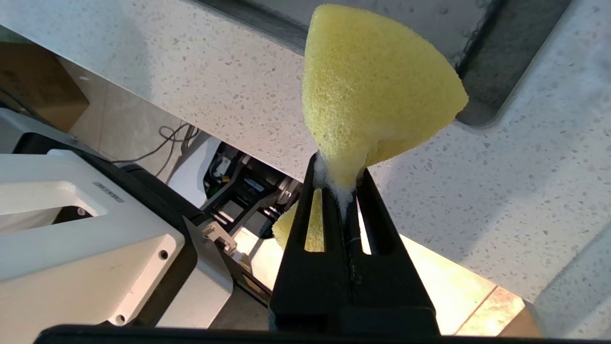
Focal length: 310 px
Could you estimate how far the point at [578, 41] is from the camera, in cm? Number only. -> 19.1
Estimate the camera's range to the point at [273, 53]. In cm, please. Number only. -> 24.9
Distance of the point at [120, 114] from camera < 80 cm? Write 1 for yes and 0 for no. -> 0
